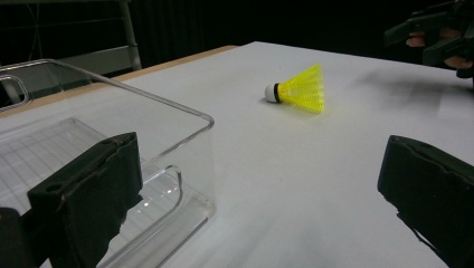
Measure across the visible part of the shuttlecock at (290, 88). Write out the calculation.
Real size ~ 7.7 cm
Edge pixels: (266, 88), (323, 88)
Apparent size = 323 - 266 = 57 px
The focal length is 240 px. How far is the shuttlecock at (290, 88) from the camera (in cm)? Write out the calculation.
Distance from the camera = focal length * real size / apparent size = 240 * 7.7 / 57 = 32.4 cm
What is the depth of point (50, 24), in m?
1.164
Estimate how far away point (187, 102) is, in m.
0.357
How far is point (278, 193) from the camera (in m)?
0.205
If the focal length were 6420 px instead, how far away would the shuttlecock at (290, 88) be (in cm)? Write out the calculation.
Distance from the camera = focal length * real size / apparent size = 6420 * 7.7 / 57 = 867.3 cm
